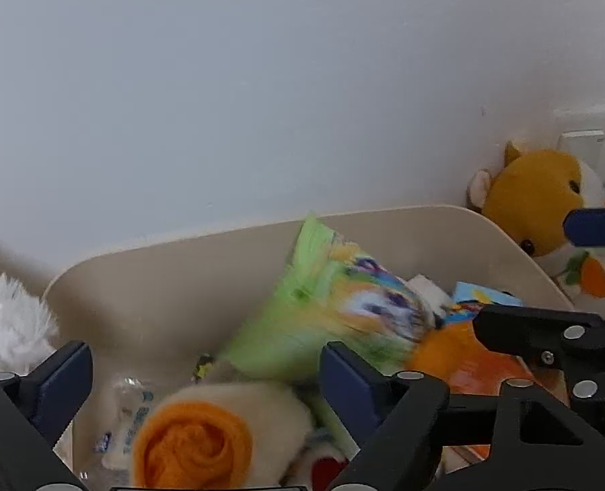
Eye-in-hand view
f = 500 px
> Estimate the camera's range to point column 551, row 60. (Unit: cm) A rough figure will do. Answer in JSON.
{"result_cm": 34}
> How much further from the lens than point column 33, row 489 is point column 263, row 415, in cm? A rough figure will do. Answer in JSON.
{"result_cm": 16}
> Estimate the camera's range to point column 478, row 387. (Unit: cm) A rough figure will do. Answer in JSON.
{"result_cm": 24}
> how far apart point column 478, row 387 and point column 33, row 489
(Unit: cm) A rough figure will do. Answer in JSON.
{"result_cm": 23}
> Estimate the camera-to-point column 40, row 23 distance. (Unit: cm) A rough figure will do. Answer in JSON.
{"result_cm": 19}
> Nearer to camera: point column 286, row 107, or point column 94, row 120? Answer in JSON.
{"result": "point column 94, row 120"}
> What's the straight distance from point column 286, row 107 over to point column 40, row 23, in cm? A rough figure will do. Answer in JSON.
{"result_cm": 14}
